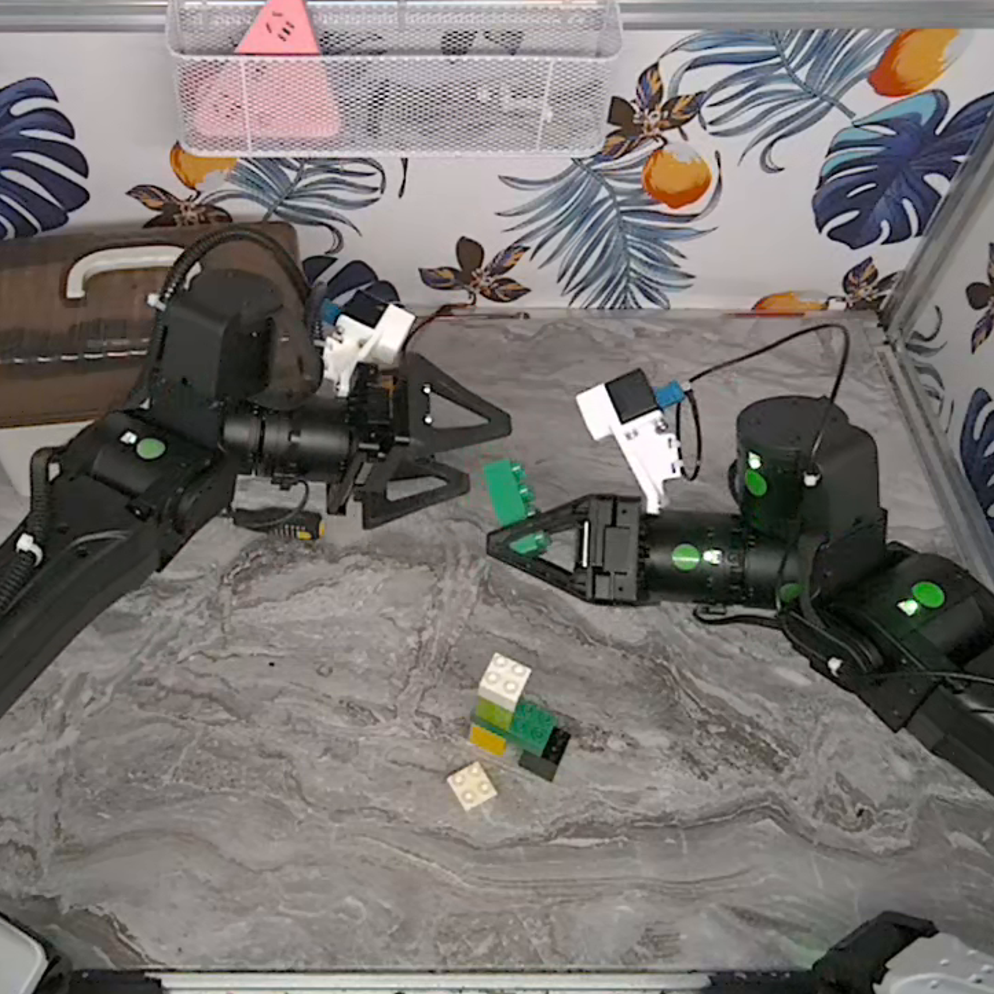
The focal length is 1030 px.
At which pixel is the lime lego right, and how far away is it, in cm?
(532, 725), 85.4 cm
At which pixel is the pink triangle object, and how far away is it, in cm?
(275, 76), 93.4 cm
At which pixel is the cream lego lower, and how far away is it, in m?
(472, 787), 0.860 m
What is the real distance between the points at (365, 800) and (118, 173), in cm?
69.9
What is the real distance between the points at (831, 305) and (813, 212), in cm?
15.8
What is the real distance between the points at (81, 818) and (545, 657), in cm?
43.6
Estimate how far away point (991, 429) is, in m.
1.105
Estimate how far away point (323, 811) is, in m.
0.870
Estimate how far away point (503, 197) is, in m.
1.143
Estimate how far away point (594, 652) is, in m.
0.959
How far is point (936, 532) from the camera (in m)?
1.042
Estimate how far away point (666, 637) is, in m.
0.968
